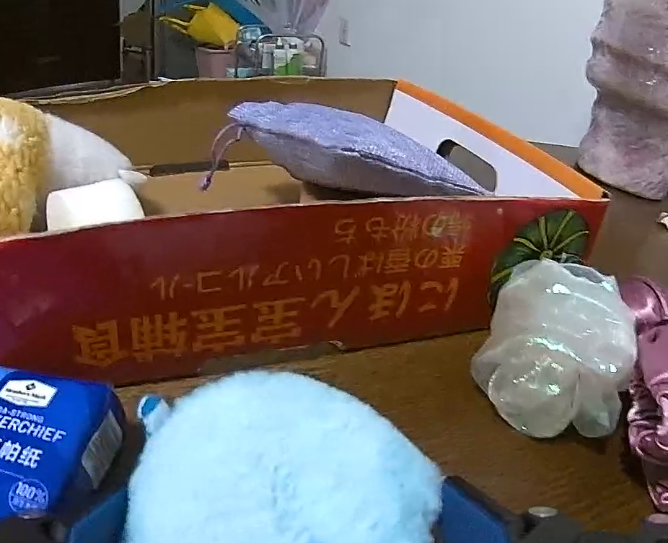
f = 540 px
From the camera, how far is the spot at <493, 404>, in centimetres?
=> Roughly 19.5 cm
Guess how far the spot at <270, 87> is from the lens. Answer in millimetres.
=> Roughly 374 mm
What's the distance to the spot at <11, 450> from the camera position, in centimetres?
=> Roughly 12.6 cm
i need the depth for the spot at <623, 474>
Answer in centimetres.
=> Roughly 18.1 cm
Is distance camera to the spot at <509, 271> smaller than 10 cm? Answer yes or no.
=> No
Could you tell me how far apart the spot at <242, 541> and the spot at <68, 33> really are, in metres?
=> Roughly 4.727 m
